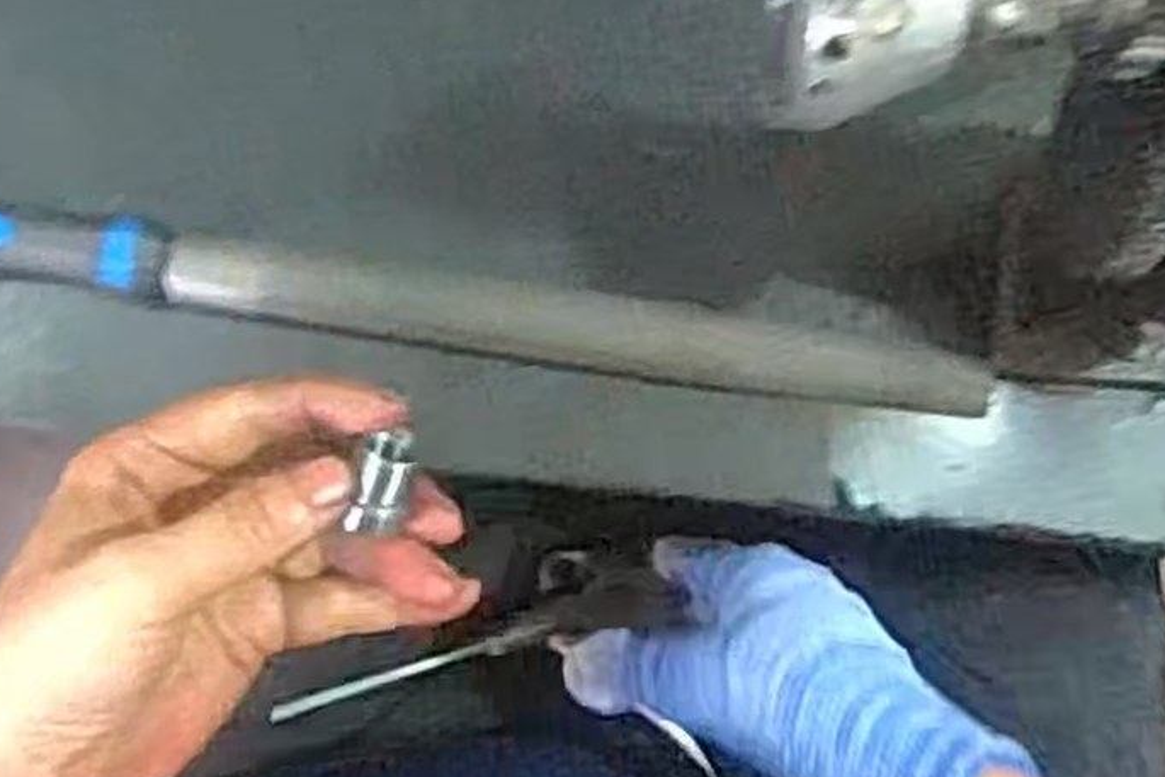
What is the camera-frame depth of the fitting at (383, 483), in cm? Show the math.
Edge pixels: (391, 429), (370, 537)
Actual size across the view ≈ 2.8 cm
Size in the image = √((391 − 370)² + (537 − 429)²) = 110 px
Focal length ≈ 1340 px
Distance from the camera = focal length × actual size / size in the image = 1340 × 2.8 / 110 = 34.1 cm
